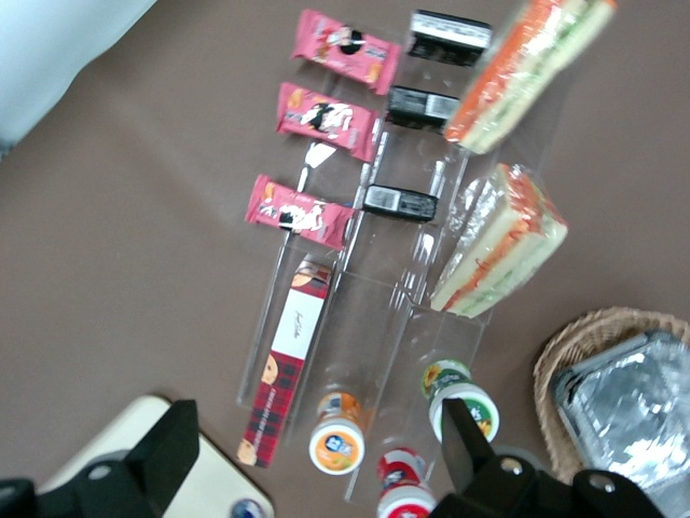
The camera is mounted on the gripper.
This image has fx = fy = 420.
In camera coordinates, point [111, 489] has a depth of 9.1 cm.
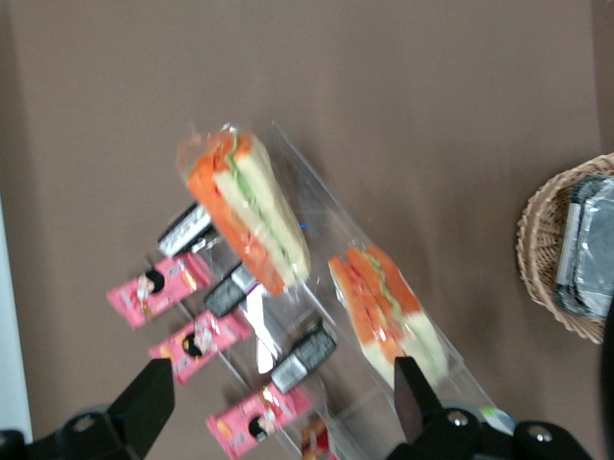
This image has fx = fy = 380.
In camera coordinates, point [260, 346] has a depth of 50.3 cm.
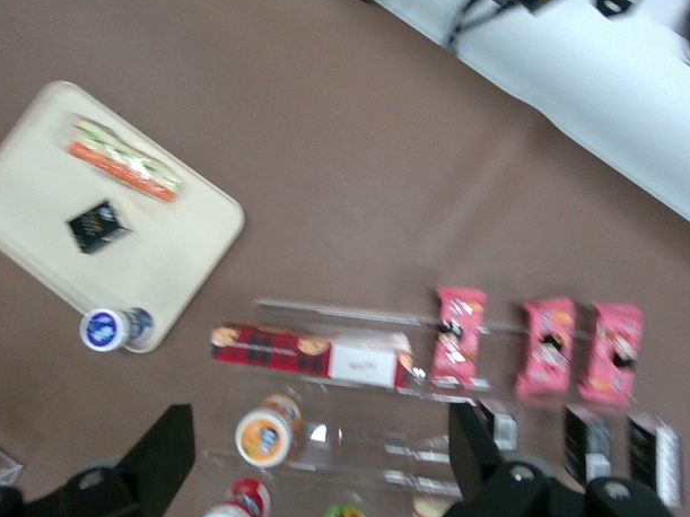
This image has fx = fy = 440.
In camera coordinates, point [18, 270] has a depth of 66.4 cm.
